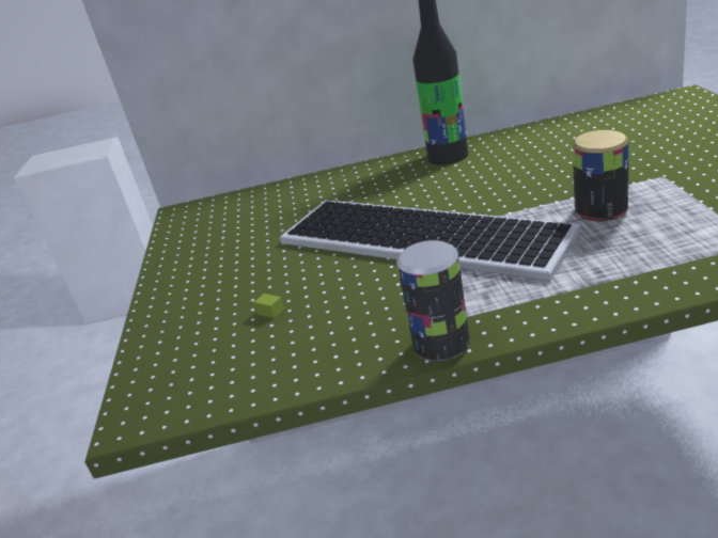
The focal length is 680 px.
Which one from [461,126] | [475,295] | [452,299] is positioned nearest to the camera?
[452,299]

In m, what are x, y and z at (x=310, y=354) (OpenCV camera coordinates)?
(-0.058, 0.102, 0.816)

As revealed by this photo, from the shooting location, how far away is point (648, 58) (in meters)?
1.36

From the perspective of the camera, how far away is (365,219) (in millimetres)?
1061

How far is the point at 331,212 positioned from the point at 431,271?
43.9 cm

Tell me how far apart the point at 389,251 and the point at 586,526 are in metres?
0.75

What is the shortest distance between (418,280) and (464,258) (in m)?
0.22

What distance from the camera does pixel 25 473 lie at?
5.840 feet

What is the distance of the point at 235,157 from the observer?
1.35 meters

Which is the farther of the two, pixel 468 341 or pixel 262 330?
pixel 262 330

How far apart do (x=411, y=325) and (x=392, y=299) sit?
0.455 feet

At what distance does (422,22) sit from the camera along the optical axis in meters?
1.13

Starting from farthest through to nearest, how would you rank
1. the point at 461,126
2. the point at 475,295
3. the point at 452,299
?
the point at 461,126
the point at 475,295
the point at 452,299

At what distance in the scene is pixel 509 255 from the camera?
88.8 centimetres

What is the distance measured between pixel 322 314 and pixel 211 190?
0.59m

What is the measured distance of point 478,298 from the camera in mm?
848

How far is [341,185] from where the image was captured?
1239 millimetres

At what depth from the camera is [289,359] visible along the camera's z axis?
817mm

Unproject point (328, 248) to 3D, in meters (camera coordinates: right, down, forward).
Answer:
(-0.046, -0.031, 1.029)

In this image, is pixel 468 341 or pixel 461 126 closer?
pixel 468 341

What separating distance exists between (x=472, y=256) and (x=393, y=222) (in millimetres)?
171

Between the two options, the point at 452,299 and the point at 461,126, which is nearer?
the point at 452,299

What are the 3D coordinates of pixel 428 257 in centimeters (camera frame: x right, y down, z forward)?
(7.3, -1.2, 71.5)
